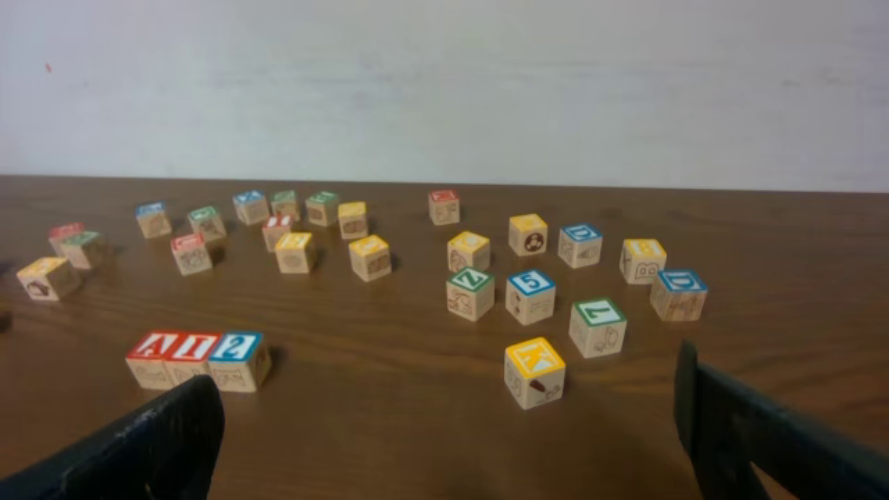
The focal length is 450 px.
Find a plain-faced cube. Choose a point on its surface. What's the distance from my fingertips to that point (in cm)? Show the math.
Where the fingertips would meet: at (439, 413), depth ≈ 9.5 cm
Plain-faced cube: at (677, 289), depth ≈ 35.3 cm
Ahead = object depth − fingertip depth = 35.3 − 9.5 = 25.8 cm
Right of the fingertips ≈ 18.7 cm
Down from the fingertips ≈ -0.2 cm
Total distance = √(ahead² + right² + down²) = √(25.8² + 18.7² + (-0.2)²) = 31.9 cm
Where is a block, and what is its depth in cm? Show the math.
Location: (532, 365)
Opposite edges: (524, 341), (544, 402)
Span in the image = √((544 − 524)² + (402 − 341)²) = 64 px
True span ≈ 4.1 cm
Depth = focal length × true span / span in the image = 450 × 4.1 / 64 = 28.8 cm
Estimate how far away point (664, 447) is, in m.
0.270
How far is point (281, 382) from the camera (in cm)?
33.1
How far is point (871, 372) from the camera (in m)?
0.311
